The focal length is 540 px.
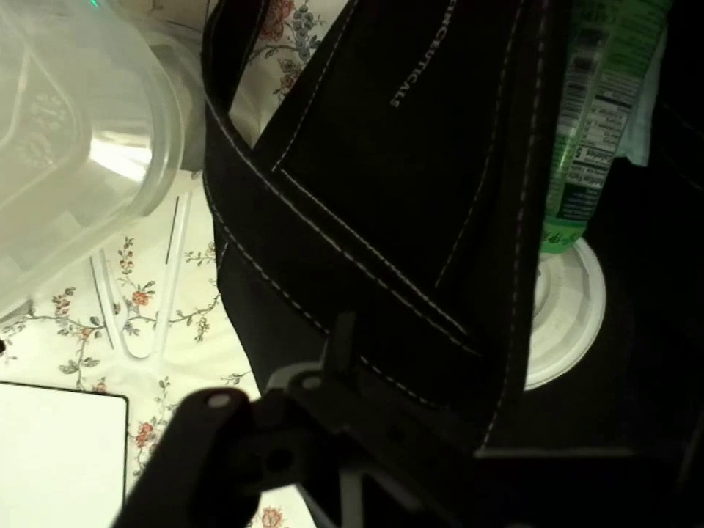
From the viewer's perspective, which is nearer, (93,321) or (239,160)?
(239,160)

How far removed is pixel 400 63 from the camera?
1.023 ft

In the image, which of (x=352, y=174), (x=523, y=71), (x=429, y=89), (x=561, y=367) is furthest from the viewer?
(x=561, y=367)

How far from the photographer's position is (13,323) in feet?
1.676

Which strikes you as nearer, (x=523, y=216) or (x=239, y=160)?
(x=523, y=216)

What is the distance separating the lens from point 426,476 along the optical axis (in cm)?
8.2

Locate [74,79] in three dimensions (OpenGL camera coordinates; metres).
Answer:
(-0.091, 0.061, -0.185)

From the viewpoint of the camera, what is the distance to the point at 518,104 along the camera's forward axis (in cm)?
15.8

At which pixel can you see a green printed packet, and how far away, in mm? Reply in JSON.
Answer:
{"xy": [590, 124], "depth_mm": 296}

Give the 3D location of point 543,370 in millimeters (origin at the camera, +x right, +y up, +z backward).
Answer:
(131, -73, -359)

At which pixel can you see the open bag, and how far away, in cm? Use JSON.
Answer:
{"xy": [393, 182], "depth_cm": 28.8}

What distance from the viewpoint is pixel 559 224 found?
12.40 inches

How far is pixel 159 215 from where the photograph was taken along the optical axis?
486 millimetres

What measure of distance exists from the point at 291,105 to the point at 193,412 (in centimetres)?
33.7

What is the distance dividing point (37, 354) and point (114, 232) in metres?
0.382

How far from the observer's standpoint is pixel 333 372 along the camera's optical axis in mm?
121

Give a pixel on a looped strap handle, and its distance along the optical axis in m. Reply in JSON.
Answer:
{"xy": [334, 249], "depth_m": 0.190}

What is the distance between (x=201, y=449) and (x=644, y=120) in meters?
0.320

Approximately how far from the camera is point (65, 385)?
20.33 inches

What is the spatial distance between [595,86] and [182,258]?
1.187 feet
